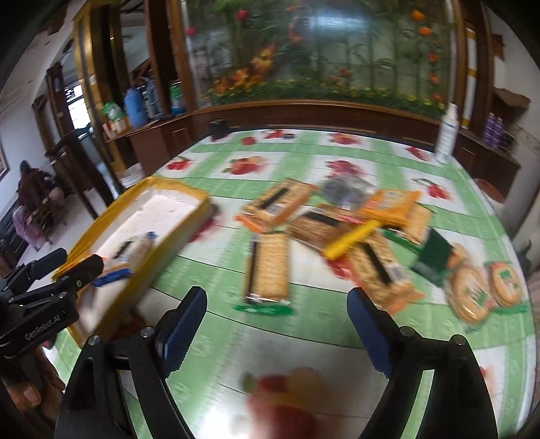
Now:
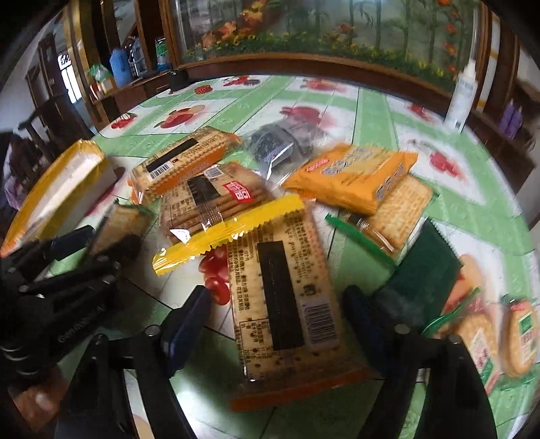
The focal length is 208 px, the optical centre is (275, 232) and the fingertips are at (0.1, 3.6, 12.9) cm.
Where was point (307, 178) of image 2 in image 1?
[369, 212]
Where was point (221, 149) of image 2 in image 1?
[307, 195]
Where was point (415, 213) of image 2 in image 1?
[424, 224]
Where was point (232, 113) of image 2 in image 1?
[292, 166]
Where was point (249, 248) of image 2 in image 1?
[356, 247]
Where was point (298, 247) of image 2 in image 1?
[376, 244]
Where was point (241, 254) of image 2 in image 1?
[353, 250]
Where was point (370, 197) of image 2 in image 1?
[404, 218]
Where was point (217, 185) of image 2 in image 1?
[333, 217]
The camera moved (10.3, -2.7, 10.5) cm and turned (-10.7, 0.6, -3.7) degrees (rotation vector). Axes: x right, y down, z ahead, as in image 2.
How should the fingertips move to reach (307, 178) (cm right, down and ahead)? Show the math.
Same point in image 1: (369, 212)
Lens distortion: too large to triangulate
Depth ≈ 14.4 cm
Right of the camera = (x - centre x) * depth / focal length = (307 - 275) * 14.4 / 208 = 2.2 cm
Down from the camera = (y - centre y) * depth / focal length = (178 - 232) * 14.4 / 208 = -3.7 cm
Offset = (right, down, depth) - fingertips = (2.2, -3.7, 14.4) - (0.1, 3.6, 12.9) = (2.1, -7.3, 1.5) cm
Between the fingers? no
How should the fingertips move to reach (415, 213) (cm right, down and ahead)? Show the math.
Same point in image 1: (424, 224)
Lens distortion: too large to triangulate
Depth ≈ 12.7 cm
Right of the camera ≈ 10.3 cm
Down from the camera ≈ -1.3 cm
Offset = (right, down, depth) - fingertips = (10.3, -1.3, 12.7) - (0.1, 3.6, 12.9) = (10.2, -4.9, -0.2) cm
Between the fingers? no
